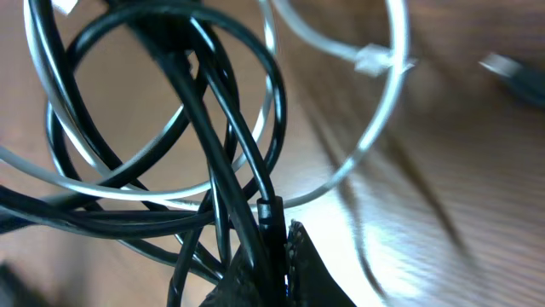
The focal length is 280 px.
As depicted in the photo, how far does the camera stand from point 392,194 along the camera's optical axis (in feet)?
0.49

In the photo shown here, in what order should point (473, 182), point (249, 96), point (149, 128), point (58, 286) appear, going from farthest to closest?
1. point (58, 286)
2. point (149, 128)
3. point (249, 96)
4. point (473, 182)

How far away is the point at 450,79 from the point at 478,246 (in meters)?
0.08

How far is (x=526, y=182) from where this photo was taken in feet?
0.40

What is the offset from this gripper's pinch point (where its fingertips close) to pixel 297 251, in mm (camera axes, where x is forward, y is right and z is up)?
(-21, 8, 8)

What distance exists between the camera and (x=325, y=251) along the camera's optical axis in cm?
17.0

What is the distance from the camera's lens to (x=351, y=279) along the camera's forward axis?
0.533ft

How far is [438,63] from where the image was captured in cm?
13.8

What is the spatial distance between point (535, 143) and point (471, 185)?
3.0cm

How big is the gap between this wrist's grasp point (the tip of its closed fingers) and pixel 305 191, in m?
0.08

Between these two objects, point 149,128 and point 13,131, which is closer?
point 149,128

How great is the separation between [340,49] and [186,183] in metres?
0.15

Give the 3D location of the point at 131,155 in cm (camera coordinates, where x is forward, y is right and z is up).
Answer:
(26.3, -13.2, -0.3)

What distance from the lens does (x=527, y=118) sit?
0.12m

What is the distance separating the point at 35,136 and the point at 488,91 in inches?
18.68

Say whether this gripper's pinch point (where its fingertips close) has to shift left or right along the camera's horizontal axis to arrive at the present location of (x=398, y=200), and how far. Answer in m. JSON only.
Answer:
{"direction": "right", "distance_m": 0.069}

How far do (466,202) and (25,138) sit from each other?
0.50 m

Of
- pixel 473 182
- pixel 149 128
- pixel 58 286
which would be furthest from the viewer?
pixel 58 286

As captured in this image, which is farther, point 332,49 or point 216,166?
point 332,49

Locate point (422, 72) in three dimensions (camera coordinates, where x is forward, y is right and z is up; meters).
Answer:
(0.141, 0.079, 0.041)

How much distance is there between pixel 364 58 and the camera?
15.5 centimetres

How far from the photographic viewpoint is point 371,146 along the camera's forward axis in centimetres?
15.5

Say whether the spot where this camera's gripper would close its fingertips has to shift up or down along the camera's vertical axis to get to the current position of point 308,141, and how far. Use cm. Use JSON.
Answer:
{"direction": "up", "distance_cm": 4.1}

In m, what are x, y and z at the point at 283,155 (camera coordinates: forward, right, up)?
(0.182, 0.009, -0.002)

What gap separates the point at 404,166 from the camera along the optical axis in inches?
5.78

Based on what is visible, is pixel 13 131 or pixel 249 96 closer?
pixel 249 96
